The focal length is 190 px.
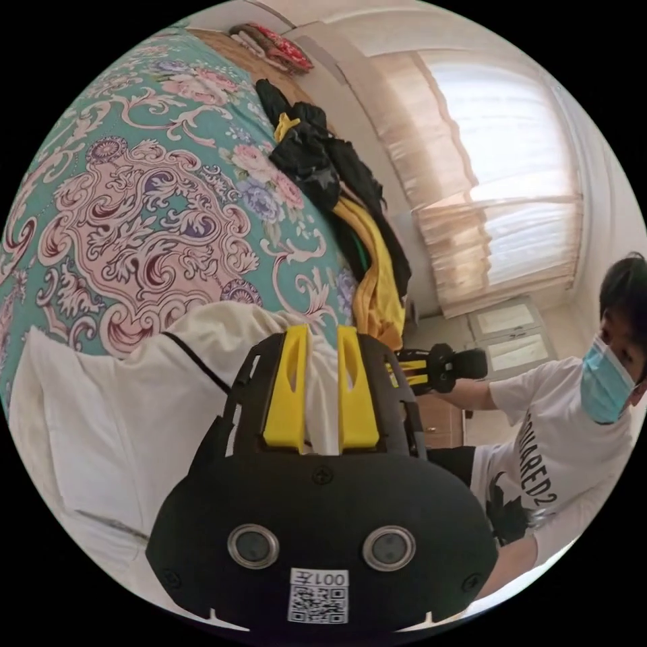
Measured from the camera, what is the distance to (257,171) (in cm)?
24.2

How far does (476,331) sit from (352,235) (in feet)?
8.359

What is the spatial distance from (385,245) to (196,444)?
22.96 inches

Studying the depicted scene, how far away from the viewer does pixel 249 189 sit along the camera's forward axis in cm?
22.1

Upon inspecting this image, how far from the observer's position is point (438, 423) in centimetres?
160.9

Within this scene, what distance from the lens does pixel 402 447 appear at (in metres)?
0.058

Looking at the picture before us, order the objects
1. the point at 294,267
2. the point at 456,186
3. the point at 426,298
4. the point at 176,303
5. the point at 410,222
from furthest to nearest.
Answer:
the point at 426,298 → the point at 410,222 → the point at 456,186 → the point at 294,267 → the point at 176,303

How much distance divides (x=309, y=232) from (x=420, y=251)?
1.991 meters

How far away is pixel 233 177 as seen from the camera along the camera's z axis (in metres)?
0.197

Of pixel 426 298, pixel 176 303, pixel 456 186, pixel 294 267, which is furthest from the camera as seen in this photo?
pixel 426 298

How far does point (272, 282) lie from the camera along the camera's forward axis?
0.778 ft

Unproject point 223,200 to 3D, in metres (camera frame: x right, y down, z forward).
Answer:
(-0.127, -0.159, 0.182)

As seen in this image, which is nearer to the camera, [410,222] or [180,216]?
[180,216]

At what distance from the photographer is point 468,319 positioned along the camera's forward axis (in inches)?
87.49

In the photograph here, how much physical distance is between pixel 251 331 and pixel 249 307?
23mm

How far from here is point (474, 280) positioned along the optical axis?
1909mm

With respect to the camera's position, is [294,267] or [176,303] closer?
[176,303]

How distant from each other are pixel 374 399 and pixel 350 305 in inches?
14.59

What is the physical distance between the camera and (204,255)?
0.517 ft

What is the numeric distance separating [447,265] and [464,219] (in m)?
0.589

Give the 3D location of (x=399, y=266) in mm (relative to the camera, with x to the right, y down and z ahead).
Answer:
(233, -198, 554)

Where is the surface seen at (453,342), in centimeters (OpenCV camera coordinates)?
(169.2, 17.3, 217.9)

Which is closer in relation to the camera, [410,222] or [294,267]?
[294,267]
